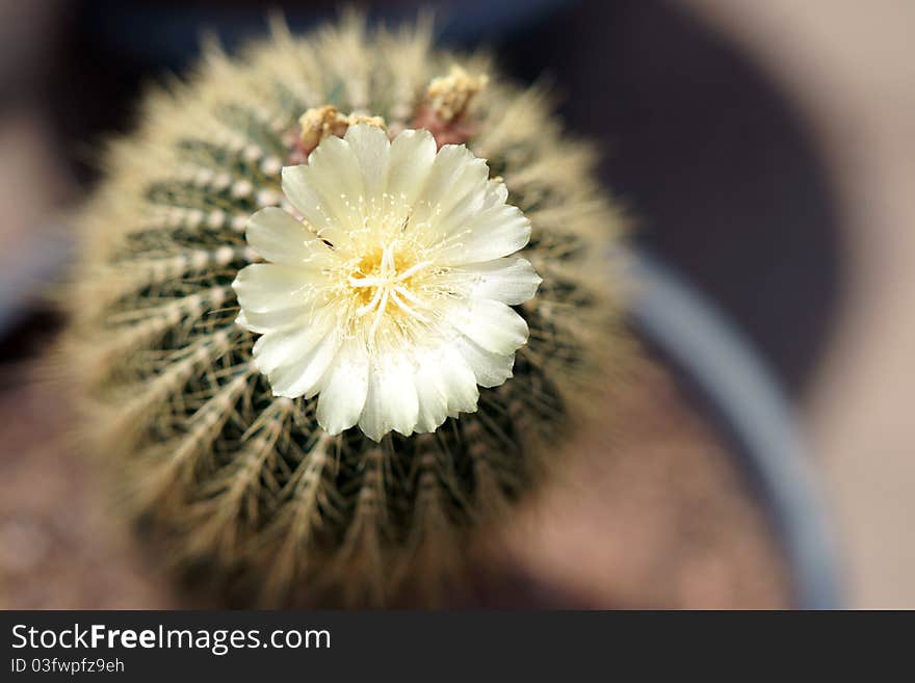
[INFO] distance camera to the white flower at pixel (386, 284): 25.1 centimeters.
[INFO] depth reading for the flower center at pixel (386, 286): 25.1 centimeters.
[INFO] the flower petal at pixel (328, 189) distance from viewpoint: 24.9 centimeters.
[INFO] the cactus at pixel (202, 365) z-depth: 28.3 centimeters.
